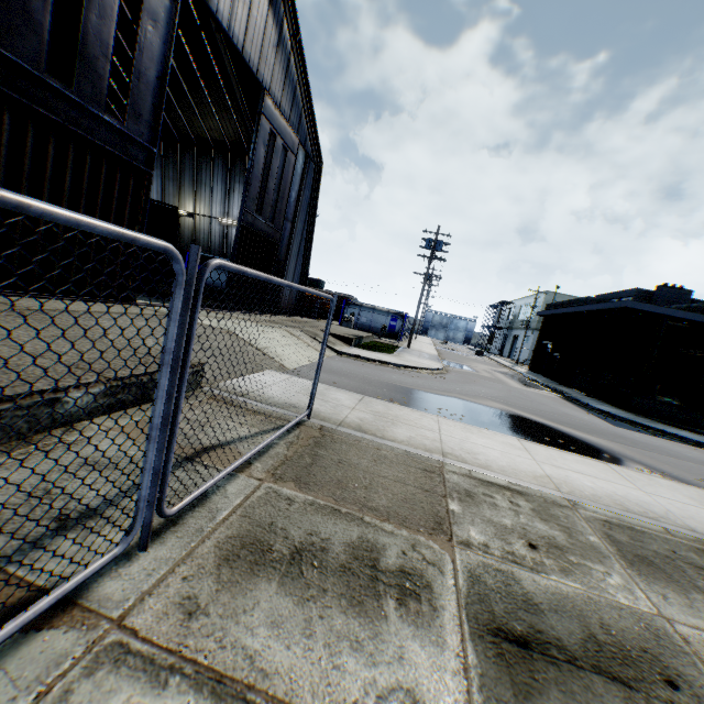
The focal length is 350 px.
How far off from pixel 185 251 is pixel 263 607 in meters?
31.6

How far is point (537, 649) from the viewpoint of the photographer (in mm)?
2510

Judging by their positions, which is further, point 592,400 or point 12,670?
point 592,400

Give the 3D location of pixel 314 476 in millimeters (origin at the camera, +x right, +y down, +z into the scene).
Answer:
(-455, 1498, 4223)

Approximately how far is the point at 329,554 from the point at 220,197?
2942 cm

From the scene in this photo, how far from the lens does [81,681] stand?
5.62 ft

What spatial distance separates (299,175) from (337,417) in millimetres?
20253

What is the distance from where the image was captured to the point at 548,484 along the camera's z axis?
226 inches

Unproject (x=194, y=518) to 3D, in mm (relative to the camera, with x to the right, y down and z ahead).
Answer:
(-1358, 1433, 3027)

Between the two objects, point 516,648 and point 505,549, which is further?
point 505,549

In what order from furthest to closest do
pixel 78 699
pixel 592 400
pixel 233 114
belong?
1. pixel 233 114
2. pixel 592 400
3. pixel 78 699

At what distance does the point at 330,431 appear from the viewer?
5840 millimetres

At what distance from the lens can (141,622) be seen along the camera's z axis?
81.0 inches

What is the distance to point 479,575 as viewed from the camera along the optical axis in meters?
3.14

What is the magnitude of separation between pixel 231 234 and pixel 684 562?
97.0 ft

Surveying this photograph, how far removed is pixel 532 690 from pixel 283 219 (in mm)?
22291

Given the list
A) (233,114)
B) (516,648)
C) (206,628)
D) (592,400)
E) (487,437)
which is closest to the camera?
(206,628)

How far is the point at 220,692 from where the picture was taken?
70.9 inches

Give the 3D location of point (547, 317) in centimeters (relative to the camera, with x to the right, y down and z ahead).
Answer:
(1903, -338, 3431)

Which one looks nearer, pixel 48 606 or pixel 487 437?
pixel 48 606

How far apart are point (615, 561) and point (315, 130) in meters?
25.3

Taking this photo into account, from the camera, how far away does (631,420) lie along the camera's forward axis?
16.3 metres

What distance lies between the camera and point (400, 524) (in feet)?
12.0
